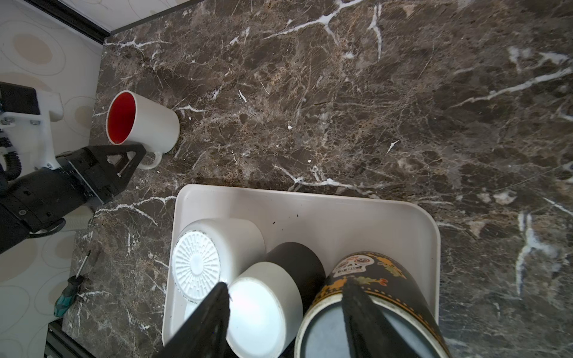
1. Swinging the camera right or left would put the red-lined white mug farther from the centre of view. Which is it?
right
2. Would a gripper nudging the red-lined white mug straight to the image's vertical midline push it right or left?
right
